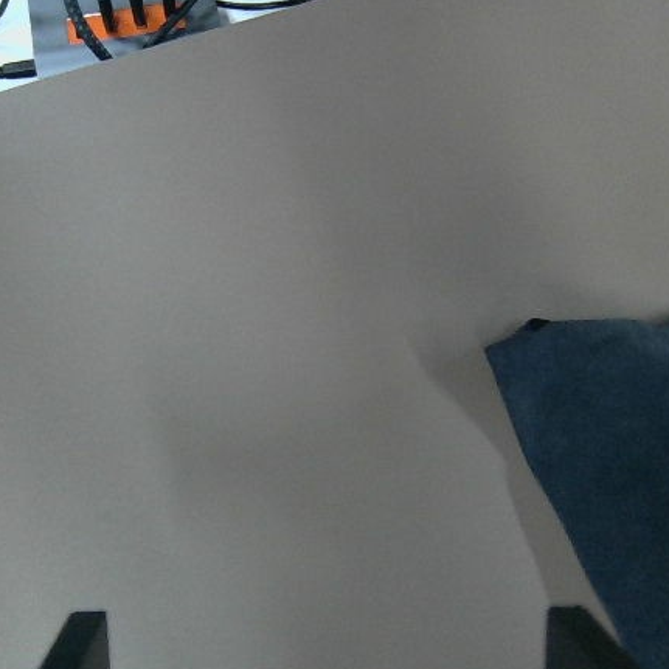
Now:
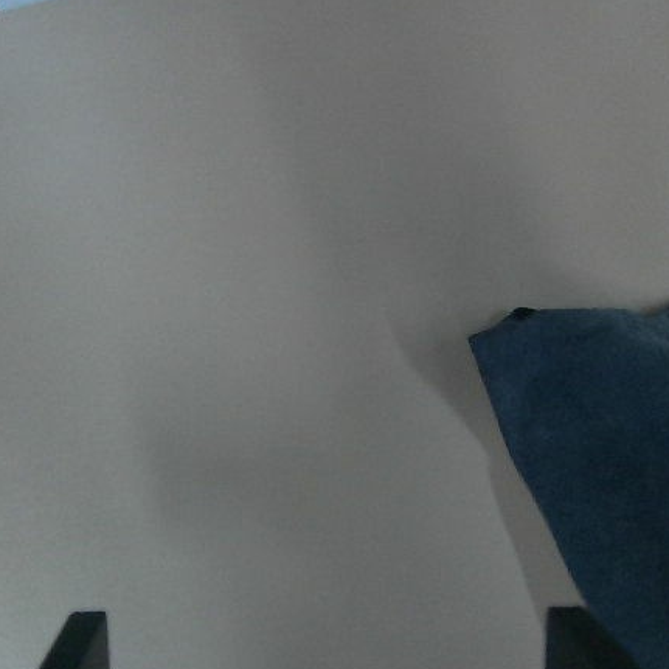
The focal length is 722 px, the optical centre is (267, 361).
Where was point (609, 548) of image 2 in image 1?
[623, 550]
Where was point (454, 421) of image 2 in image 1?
[471, 429]
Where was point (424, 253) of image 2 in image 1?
[440, 268]
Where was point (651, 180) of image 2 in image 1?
[659, 193]
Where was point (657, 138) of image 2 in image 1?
[665, 152]
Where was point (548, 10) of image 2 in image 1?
[557, 29]
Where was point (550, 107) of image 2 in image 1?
[560, 124]
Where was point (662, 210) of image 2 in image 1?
out of view
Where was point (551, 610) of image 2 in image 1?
on the gripper
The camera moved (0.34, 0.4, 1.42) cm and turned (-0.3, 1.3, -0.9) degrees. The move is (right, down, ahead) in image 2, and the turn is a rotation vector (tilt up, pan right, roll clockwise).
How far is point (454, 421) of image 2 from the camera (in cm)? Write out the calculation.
Match in image 1: (471, 429)
Lens distortion: small
Without the rotation = (471, 429) rotated by (0.3, -1.3, 0.9) degrees = (452, 428)
Shift in y = 428 - 421 = 7 px, too small to triangulate
Estimated depth ~ 28.2 cm
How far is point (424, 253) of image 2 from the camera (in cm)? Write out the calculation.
Match in image 1: (440, 268)
Lens distortion: small
Without the rotation = (440, 268) rotated by (0.3, -1.3, 0.9) degrees = (424, 267)
Shift in y = 267 - 253 = 14 px
Pixels from centre = 267 - 361 = -94 px
Depth = (focal length * move down - pixels from centre * move ahead) / shift = (722 * 0.4 - (-94) * 1.42) / 14 = (288.8 - (-133.48)) / 14 = 422.28 / 14 = 30.2 cm
